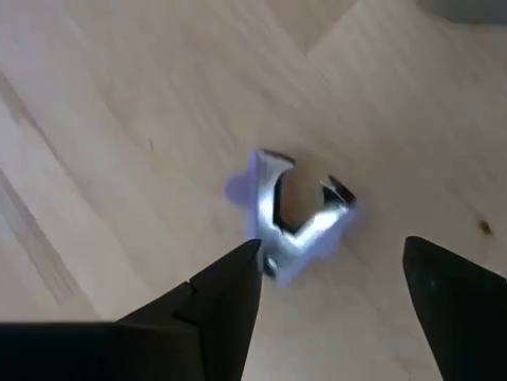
What is the remaining forward travel for the fingers to reach the purple staple remover? Round it.
roughly 2 centimeters

Should you shift left or right to be lined up with the purple staple remover?
left

